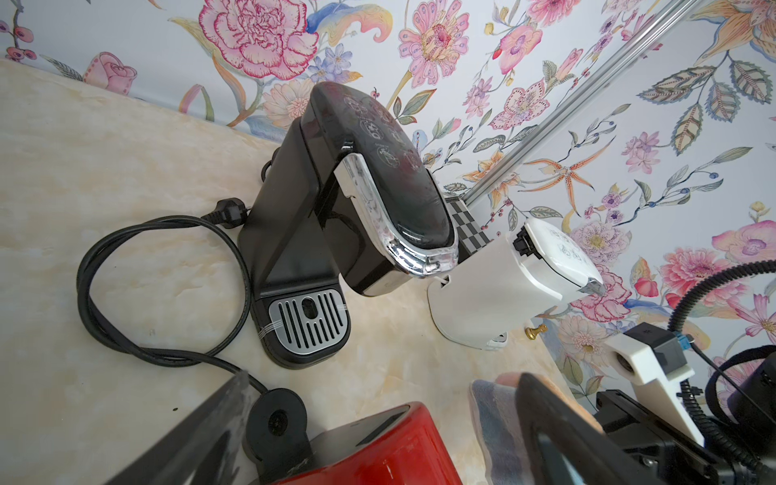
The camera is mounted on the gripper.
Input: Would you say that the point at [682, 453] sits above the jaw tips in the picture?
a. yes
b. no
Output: b
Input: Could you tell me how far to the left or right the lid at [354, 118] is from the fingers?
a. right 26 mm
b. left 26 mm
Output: b
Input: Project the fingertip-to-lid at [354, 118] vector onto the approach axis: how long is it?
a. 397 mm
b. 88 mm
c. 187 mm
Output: c
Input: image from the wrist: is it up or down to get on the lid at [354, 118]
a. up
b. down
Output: a
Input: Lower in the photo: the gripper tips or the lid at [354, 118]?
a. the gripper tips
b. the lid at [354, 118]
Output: a
